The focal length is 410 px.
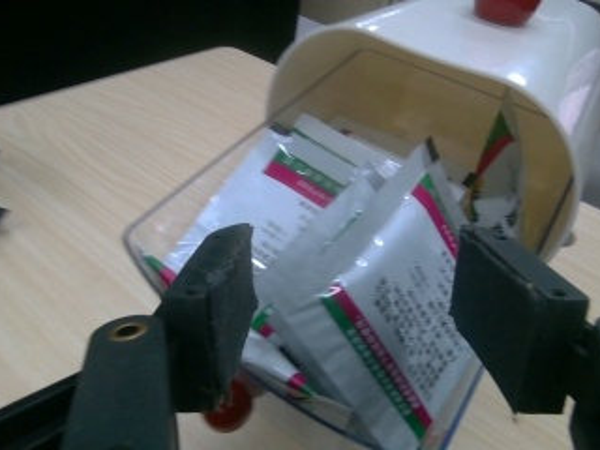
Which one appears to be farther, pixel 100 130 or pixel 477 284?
pixel 100 130

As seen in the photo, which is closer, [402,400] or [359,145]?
[402,400]

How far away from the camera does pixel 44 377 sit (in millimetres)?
248

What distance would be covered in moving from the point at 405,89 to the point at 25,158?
14.30 inches

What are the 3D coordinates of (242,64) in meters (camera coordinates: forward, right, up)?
(0.603, -0.084, 0.236)

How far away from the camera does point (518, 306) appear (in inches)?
2.78

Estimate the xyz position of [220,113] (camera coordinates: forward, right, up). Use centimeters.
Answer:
(49.5, -9.5, 13.5)

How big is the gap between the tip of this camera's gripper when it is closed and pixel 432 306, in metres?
0.037

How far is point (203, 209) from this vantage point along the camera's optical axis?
0.549 ft

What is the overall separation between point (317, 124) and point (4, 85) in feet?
2.594

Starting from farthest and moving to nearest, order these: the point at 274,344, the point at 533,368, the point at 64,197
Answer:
the point at 64,197 → the point at 274,344 → the point at 533,368

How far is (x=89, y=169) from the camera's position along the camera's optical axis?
39.2cm

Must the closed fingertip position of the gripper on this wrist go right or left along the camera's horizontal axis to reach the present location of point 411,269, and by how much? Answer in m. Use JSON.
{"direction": "right", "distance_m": 0.020}

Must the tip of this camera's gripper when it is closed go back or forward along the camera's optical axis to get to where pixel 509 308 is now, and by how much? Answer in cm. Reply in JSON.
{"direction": "back", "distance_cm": 3.8}

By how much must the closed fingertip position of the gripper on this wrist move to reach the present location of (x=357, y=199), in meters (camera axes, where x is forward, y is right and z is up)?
(0.028, 0.006, 0.015)

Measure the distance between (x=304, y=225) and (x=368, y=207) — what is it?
0.041 m

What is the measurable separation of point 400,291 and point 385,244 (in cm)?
1.5

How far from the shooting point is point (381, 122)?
0.740ft

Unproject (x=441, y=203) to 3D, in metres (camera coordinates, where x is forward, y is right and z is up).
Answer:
(0.136, 0.048, 0.007)

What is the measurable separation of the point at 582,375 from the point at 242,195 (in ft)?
0.426

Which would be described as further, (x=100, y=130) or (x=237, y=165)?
(x=100, y=130)

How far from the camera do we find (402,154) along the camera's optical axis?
0.650 ft

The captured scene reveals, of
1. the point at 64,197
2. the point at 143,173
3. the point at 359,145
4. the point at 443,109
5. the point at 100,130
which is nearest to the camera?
the point at 359,145

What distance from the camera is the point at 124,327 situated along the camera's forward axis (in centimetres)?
6.6

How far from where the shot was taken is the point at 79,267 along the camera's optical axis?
31.0 cm

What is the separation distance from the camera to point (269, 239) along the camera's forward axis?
0.159 meters

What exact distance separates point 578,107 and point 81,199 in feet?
1.198
